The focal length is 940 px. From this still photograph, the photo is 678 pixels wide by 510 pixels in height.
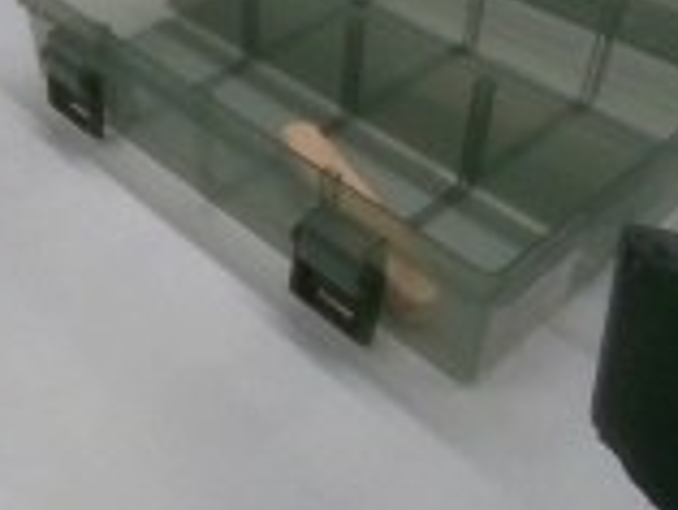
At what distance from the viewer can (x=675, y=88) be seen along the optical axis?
11.99 inches

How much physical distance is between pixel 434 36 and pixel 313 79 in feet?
0.19

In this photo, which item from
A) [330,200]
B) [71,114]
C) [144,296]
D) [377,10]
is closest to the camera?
[330,200]

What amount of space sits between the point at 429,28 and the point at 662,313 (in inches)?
10.92

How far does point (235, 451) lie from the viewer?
0.22 metres

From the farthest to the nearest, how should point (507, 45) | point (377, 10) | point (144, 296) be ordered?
point (377, 10), point (507, 45), point (144, 296)

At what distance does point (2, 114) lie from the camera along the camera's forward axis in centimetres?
31.2

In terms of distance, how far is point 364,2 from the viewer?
36.8cm

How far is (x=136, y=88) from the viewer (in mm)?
276

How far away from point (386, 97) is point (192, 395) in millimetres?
119

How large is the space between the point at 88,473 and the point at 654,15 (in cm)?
21.0

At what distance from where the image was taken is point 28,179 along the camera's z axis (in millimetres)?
288

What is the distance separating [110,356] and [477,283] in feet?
0.31

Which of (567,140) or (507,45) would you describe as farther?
(507,45)

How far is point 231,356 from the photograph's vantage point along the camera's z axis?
244 mm

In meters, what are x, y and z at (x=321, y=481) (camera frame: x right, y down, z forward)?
(-0.005, 0.052, 0.220)

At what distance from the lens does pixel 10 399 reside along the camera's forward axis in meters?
0.23

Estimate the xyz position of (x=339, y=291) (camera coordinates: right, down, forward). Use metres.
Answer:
(-0.001, 0.009, 0.243)

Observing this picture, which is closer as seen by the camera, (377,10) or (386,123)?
(386,123)

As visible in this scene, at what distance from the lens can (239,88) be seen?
326 millimetres

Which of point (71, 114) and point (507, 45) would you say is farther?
point (507, 45)

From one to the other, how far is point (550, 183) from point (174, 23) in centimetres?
16.0

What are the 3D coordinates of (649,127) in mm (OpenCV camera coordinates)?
(96, -41, 316)
